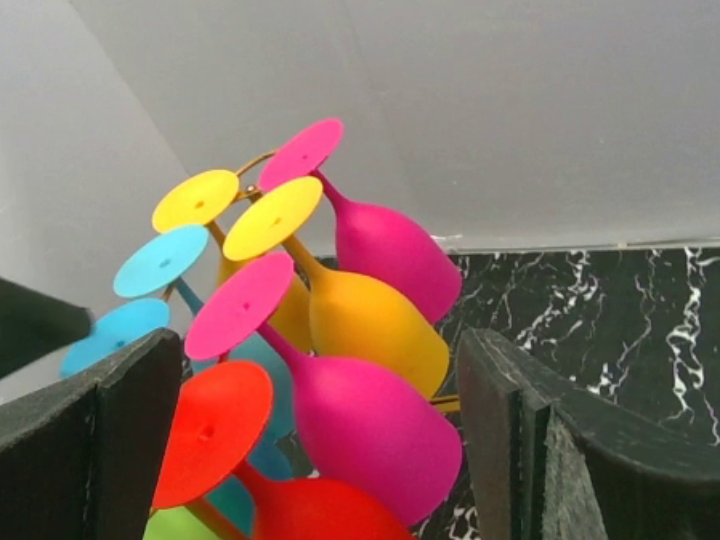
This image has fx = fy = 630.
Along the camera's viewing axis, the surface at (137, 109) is 98 cm out.
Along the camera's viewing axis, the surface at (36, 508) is 8 cm out.
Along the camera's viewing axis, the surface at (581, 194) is 76 cm out.
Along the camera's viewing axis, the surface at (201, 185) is 51 cm out.
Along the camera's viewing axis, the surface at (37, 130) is 86 cm out.
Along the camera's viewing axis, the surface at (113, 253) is 94 cm out.
